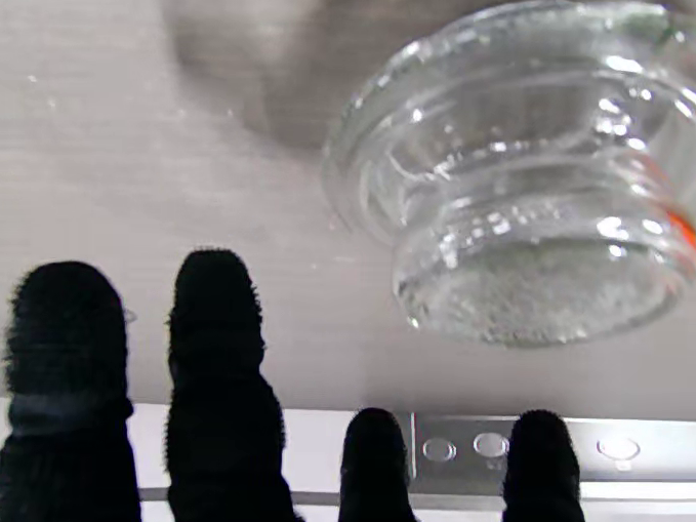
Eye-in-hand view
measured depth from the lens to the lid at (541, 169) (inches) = 4
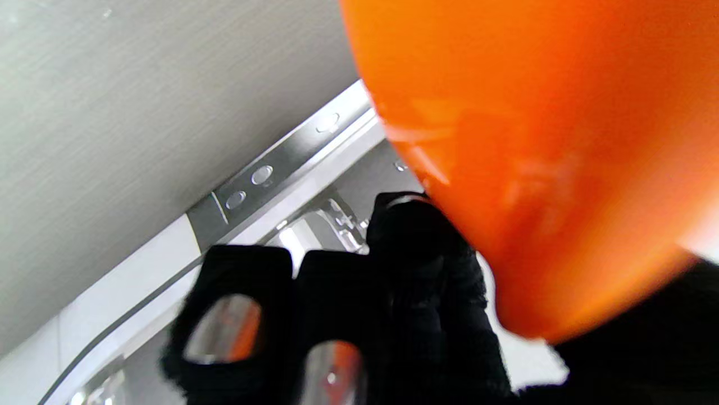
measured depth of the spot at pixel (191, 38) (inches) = 9
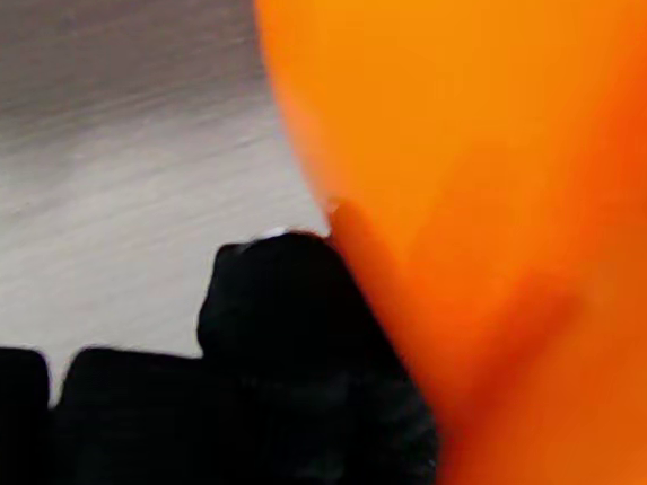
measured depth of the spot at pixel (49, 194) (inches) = 6
